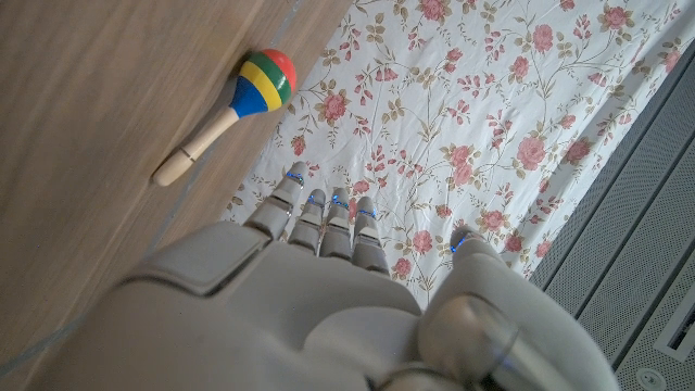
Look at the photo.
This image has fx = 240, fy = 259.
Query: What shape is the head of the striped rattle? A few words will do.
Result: Rounded, like an egg or ball
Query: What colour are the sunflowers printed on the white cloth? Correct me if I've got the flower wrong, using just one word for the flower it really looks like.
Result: Roses
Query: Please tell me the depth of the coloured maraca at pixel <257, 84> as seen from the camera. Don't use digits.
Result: ten inches
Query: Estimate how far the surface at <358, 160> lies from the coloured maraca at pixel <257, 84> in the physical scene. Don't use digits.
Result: fifteen inches
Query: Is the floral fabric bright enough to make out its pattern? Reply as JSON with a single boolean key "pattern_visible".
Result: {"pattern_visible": true}
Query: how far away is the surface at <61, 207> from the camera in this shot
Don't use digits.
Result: six inches
